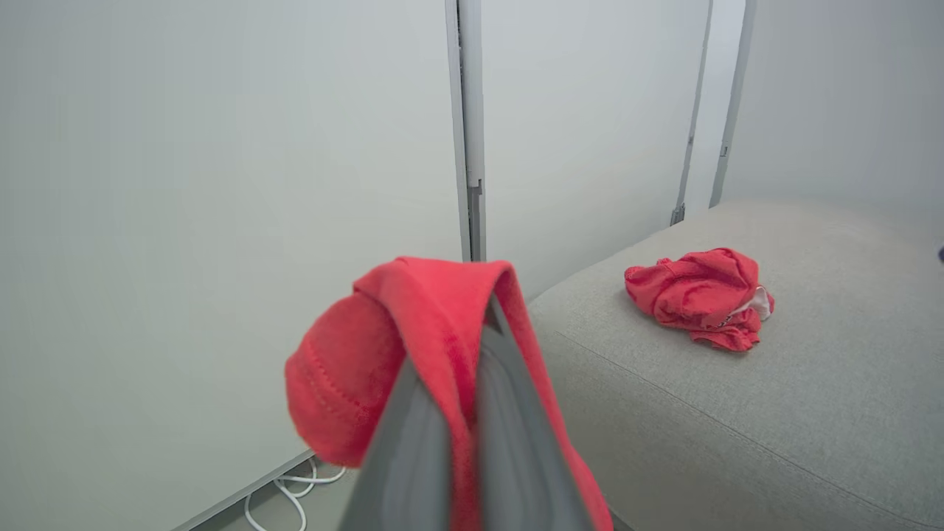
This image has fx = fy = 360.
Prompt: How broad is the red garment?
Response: Best guess: 15.8 cm.

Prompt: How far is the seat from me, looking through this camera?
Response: Roughly 37.7 cm from the viewpoint.

